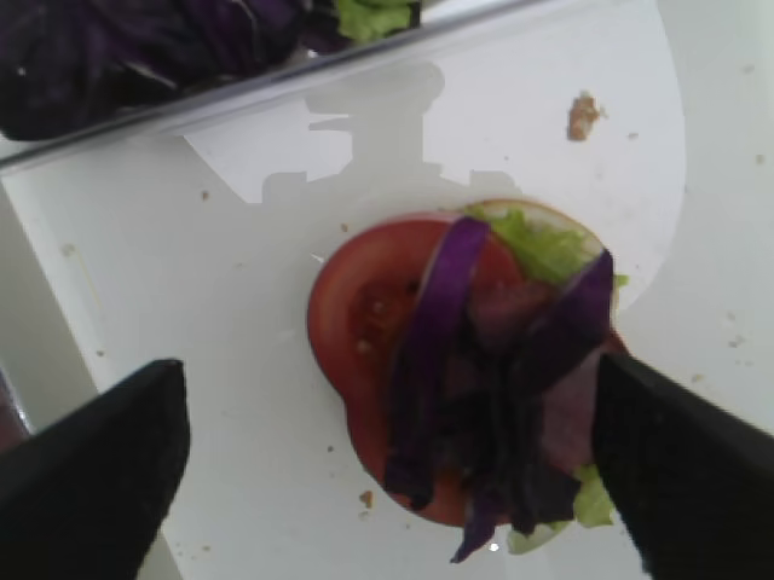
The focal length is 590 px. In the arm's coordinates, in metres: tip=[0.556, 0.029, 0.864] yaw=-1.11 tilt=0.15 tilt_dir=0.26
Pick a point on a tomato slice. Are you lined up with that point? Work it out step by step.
Tomato slice: at (363, 313)
Spot straight below the gripper: (389, 357)
Gap right in the image ~ -0.006 m
Gap up in the image ~ 0.005 m
Image right, in the arm's axes = (cos(yaw), sin(yaw)) = (cos(-1.11), sin(-1.11)) = (0.445, -0.896)
Image up, in the arm's axes = (-sin(yaw), cos(yaw)) = (0.896, 0.445)
Move = gap right * image right + gap up * image up = -0.006 * (0.445, -0.896) + 0.005 * (0.896, 0.445) = (0.002, 0.008) m
Goal = tip + move = (0.556, 0.029) + (0.002, 0.008) = (0.558, 0.037) m
Length of the move = sqrt(0.002**2 + 0.008**2) = 0.008 m
Lined up (within 0.02 m)? 0.008 < 0.02, so yes
